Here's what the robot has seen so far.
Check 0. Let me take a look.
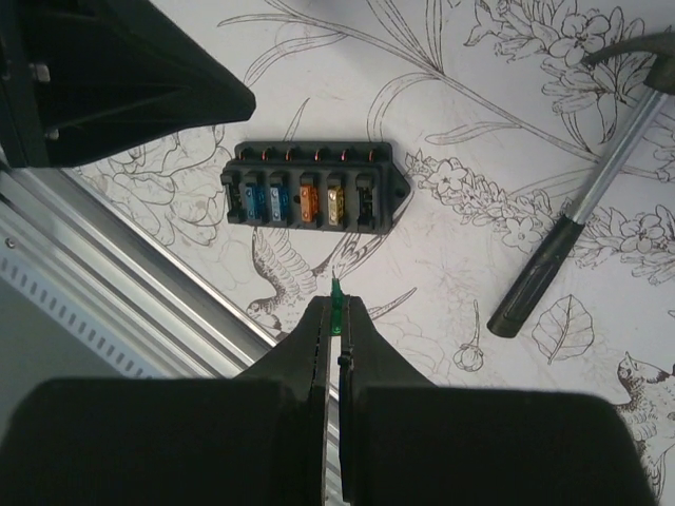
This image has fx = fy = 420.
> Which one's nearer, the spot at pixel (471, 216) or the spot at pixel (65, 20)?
The spot at pixel (65, 20)
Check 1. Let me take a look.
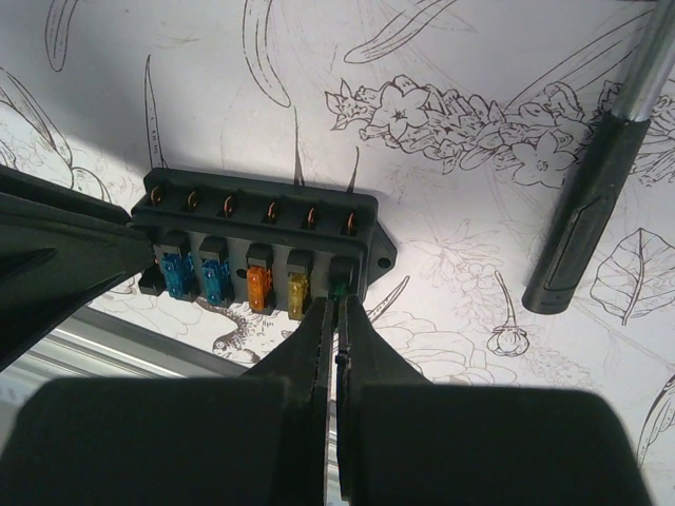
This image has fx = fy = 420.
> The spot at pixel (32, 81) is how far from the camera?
~156 millimeters
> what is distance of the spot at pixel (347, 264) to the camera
~146 millimeters
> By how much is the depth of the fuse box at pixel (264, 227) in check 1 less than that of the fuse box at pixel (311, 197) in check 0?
68 millimeters
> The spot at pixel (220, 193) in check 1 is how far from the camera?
~163 millimeters
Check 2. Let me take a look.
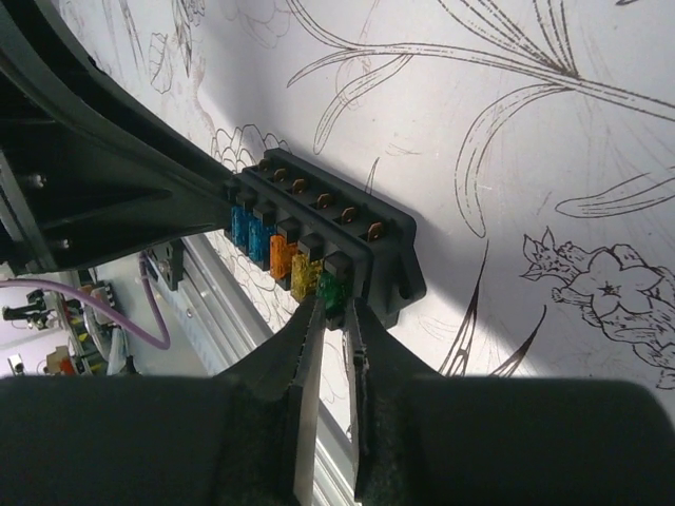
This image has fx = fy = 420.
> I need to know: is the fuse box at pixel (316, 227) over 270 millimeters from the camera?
Nope
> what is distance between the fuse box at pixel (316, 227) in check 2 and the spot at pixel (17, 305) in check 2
~3844 millimeters
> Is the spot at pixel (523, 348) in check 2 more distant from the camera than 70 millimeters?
Yep
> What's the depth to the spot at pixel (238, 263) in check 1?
~155 millimeters
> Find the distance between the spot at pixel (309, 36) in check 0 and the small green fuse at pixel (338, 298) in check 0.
~153 millimeters
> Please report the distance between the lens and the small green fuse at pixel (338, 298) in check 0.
~135 millimeters
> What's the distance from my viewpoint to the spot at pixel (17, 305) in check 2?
~3101 millimeters
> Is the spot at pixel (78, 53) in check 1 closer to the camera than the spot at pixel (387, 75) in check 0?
Yep
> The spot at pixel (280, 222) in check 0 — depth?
~232 millimeters
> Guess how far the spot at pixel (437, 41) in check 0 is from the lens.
~200 millimeters
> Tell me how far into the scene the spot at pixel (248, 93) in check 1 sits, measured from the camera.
~144 millimeters
